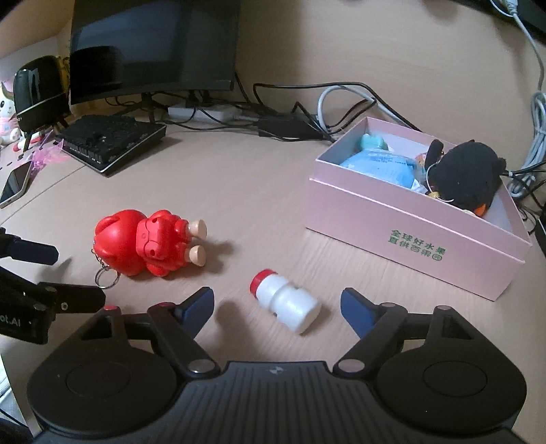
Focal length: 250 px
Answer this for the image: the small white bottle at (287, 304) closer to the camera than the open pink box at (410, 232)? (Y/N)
Y
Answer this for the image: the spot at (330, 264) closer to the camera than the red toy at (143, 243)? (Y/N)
N
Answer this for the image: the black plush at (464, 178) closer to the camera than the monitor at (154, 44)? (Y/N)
Y
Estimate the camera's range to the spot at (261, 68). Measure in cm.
The camera is 41.8 cm from the spot at (261, 68).
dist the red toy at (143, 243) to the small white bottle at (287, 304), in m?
Somewhere around 0.100 m.
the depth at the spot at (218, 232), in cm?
Around 22.0 cm.
